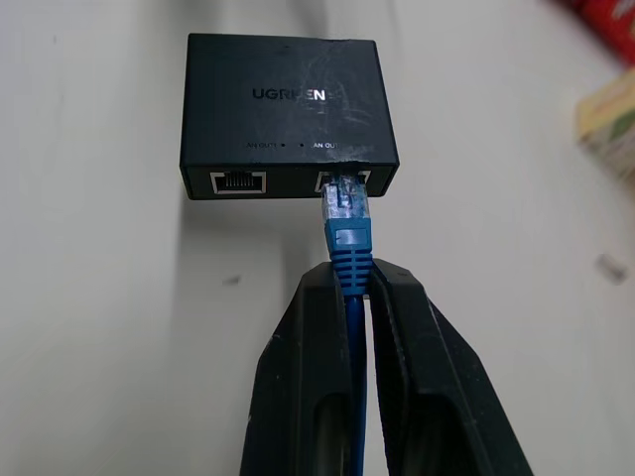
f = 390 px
The point at (152, 277) from the black box seen at (289, 113), distance? As the crow flies, the point at (152, 277) to the black box seen at (289, 113) is 3.1 inches.
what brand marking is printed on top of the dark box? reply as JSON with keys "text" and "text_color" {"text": "UGREEN", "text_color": "white/grey"}
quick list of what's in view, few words network box, blue cable, black gripper fingers, blurry red and yellowish items, pale surface
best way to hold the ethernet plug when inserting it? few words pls Grip the plug body, keep it straight
